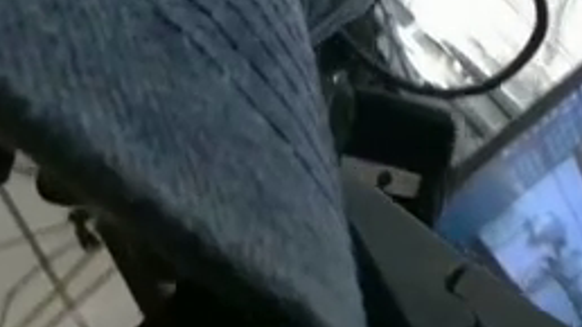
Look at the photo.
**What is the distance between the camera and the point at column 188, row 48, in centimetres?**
about 7.1 centimetres

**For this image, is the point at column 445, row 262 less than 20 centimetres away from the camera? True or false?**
true

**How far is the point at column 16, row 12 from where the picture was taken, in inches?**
about 2.3 inches

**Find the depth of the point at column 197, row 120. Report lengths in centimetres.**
about 6.9 centimetres

